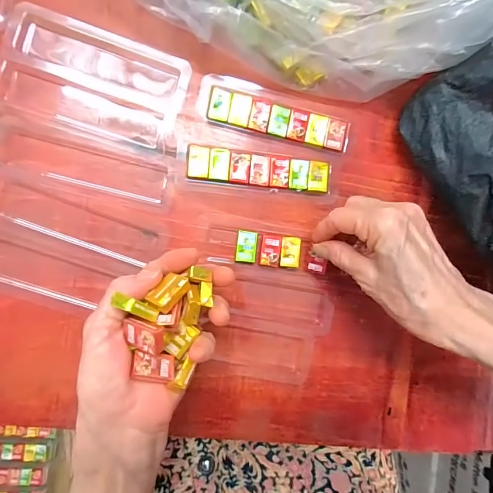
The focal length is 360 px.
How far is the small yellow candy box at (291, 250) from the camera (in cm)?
30.8
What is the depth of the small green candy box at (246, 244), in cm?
30.1
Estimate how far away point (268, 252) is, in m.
0.302
